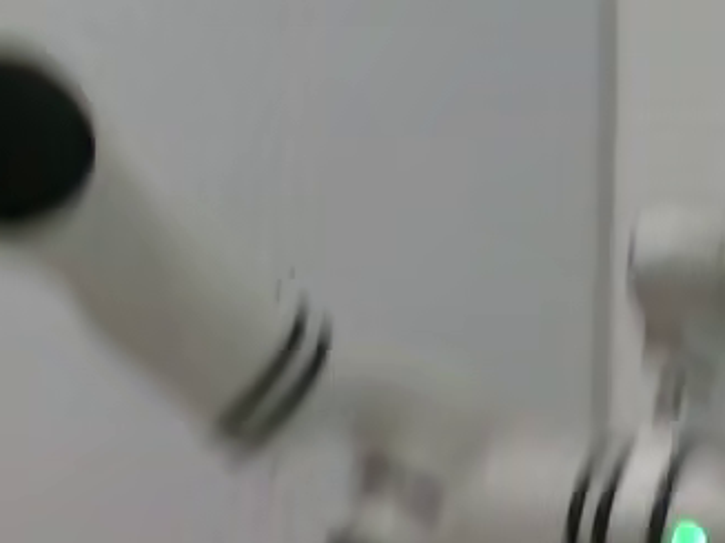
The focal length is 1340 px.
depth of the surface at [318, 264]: 1.5 meters.
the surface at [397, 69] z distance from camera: 1.5 meters.
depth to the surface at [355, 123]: 1.5 meters.
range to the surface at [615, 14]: 1.5 meters.
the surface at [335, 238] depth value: 1.5 meters.
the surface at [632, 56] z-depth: 1.4 meters.
